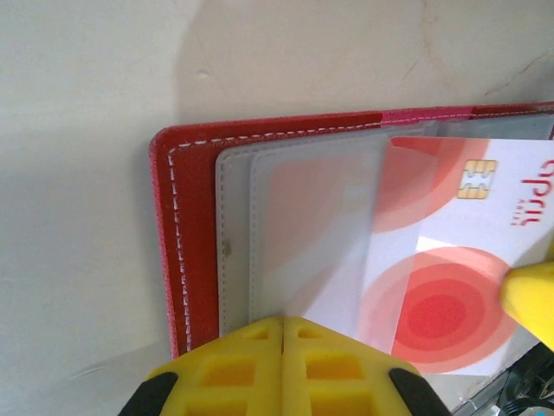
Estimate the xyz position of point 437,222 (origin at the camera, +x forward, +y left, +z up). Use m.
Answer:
(0.101, -0.048, -0.004)

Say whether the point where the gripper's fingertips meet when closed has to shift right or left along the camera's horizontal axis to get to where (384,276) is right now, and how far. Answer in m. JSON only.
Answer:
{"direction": "right", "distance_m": 0.032}

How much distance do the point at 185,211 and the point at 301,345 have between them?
3.8cm

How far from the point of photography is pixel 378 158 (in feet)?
0.286

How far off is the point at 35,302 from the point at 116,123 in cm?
3.8

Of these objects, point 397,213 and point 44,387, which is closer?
point 44,387

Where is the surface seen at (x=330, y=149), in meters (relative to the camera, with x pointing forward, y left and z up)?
(0.079, -0.012, 0.013)

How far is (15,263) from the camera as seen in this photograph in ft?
0.200

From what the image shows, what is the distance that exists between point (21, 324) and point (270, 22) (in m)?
0.077

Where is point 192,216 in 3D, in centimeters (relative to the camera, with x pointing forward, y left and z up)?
(7.0, 1.7, -0.2)

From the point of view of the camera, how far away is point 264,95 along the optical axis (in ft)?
0.240

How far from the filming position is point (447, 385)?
209 millimetres

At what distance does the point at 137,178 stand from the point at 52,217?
0.016 metres

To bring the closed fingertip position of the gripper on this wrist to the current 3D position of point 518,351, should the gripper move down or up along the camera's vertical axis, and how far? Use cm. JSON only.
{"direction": "down", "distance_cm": 8.1}

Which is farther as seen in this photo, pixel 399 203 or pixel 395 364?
pixel 399 203

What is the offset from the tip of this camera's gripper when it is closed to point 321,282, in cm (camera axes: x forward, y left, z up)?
(0.1, -1.1, 1.4)

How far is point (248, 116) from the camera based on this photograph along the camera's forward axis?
7.3 cm

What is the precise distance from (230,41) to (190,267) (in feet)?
0.154

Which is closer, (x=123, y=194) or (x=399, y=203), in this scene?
(x=123, y=194)

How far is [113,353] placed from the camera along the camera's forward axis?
78 millimetres

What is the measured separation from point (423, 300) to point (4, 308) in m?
0.115

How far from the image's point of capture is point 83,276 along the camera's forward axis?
0.223 feet

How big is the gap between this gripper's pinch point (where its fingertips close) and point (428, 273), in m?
0.052

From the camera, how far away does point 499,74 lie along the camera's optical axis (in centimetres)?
11.4

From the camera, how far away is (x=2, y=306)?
6.2 cm
